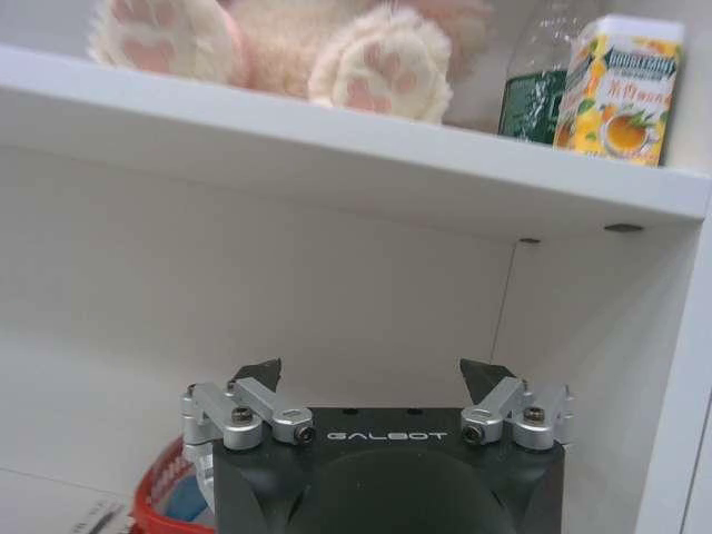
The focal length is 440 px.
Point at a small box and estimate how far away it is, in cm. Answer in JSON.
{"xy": [616, 100], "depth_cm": 21.0}
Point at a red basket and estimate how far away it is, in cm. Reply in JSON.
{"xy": [171, 466], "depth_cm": 32.1}
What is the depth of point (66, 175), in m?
0.431
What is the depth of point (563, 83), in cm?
27.7
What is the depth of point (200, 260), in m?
0.428
